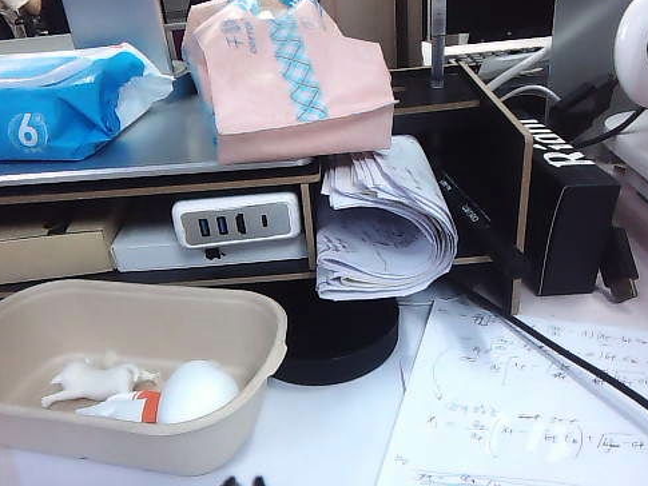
closer one? the spot at pixel <392, 371> / the spot at pixel <193, 470>
A) the spot at pixel <392, 371> B) the spot at pixel <193, 470>
Answer:
B)
Estimate how far the spot at pixel <233, 342> lies from the tiny white cat at <95, 379> in the physical scene.
A) 5 cm B) 8 cm
Answer:
B)
From this vantage point, how far off is the tiny white cat at <95, 379>?
A) 9 cm B) 18 cm C) 35 cm
Answer:
C)
Measure the straight-line distance from the spot at pixel <193, 470> to the spot at pixel <615, 127>.
A) 44 cm B) 21 cm
Answer:
A)
what is distance of the spot at pixel <496, 275> to the camera
A) 43 cm B) 79 cm
Answer:
A)
Can you tell how far the spot at pixel <615, 127> is from the camera?
A) 53 cm B) 92 cm C) 31 cm D) 158 cm
Answer:
A)
